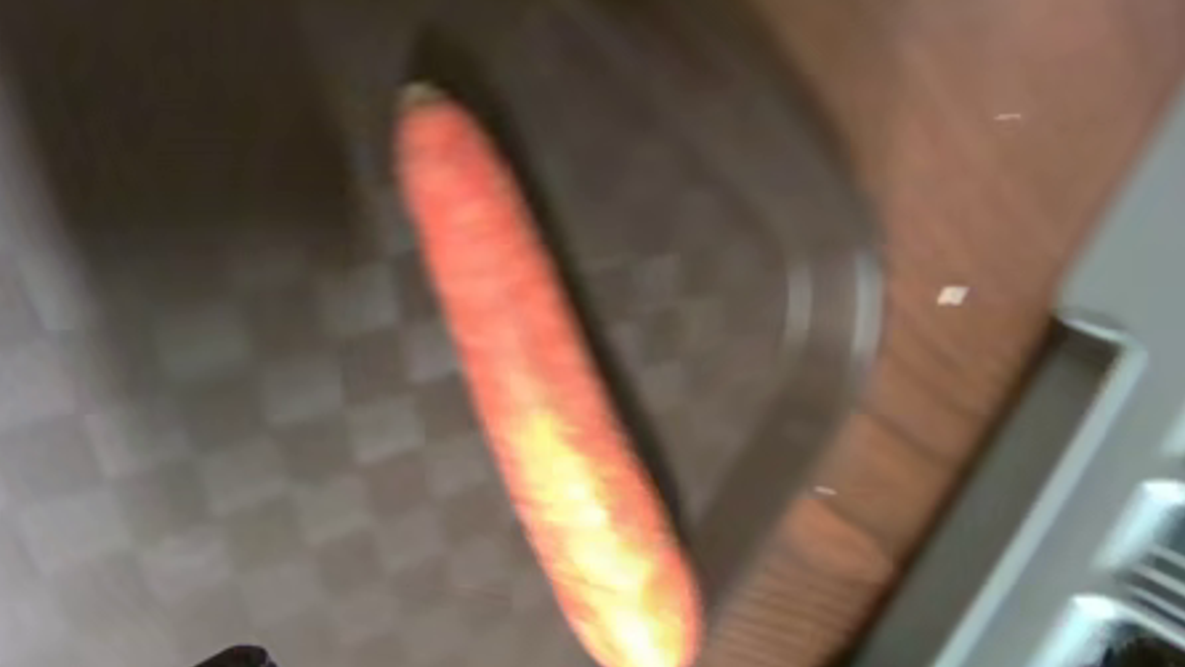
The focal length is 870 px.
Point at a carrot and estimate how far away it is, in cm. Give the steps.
Pixel: (577, 479)
Edges: (478, 412), (592, 360)
Span in the image = sqrt((592 - 478)**2 + (412 - 360)**2) = 125 px
Physical span ~ 2.3 cm
Depth = focal length * physical span / span in the image = 870 * 2.3 / 125 = 16.0 cm
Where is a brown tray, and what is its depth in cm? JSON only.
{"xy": [163, 474], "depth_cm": 14.0}
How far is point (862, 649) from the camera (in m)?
0.292
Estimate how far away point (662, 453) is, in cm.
20.6
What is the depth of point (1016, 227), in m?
0.266
